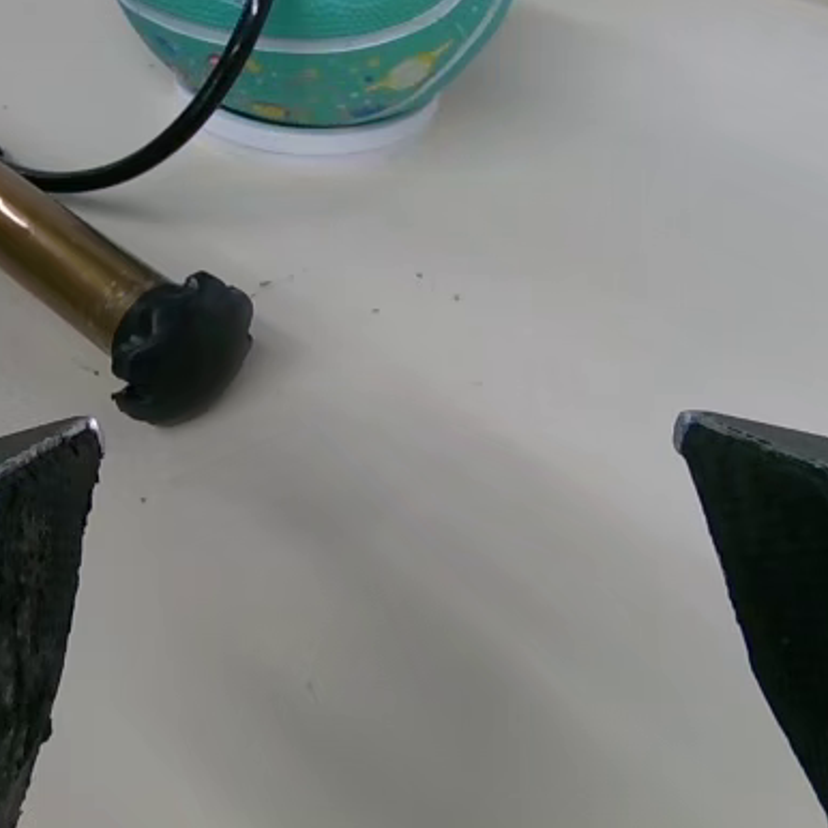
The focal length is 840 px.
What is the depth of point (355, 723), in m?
0.180
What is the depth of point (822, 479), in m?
0.074
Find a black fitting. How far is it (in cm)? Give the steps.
Location: (179, 346)
Endpoints: (140, 419), (215, 279)
Apparent size = sqrt((215 - 140)**2 + (419 - 279)**2) = 159 px
Actual size ~ 4.4 cm
Distance = focal length * actual size / apparent size = 840 * 4.4 / 159 = 23.2 cm
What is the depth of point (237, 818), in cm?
16.7
